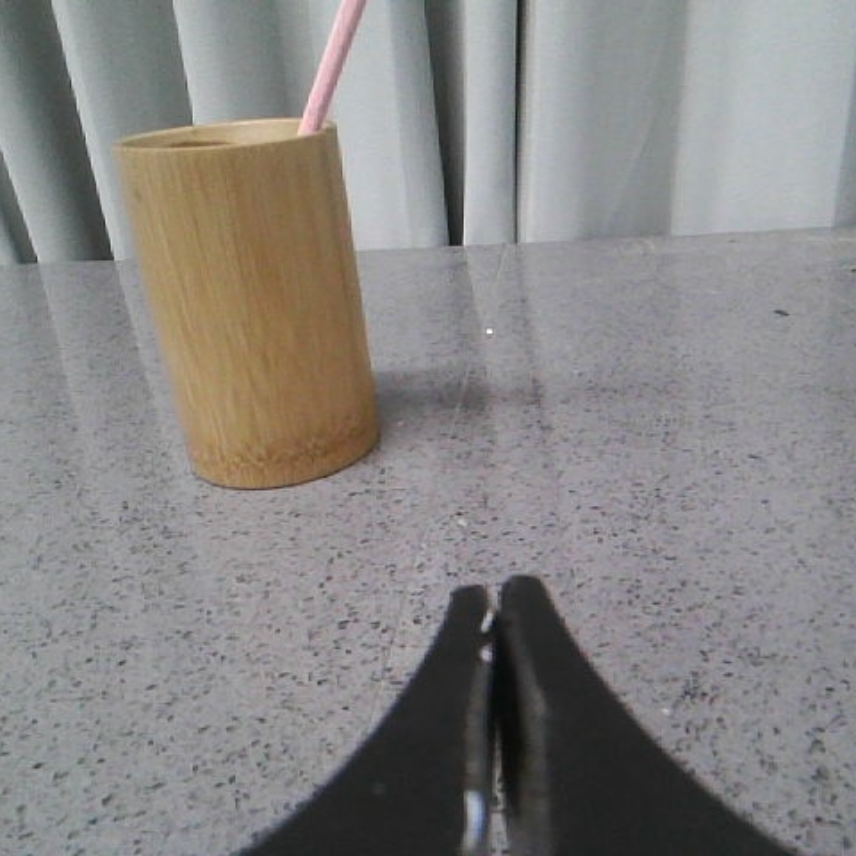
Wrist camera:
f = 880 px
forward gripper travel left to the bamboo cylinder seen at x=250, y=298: 0.200 metres
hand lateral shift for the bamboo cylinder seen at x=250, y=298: left by 0.088 metres
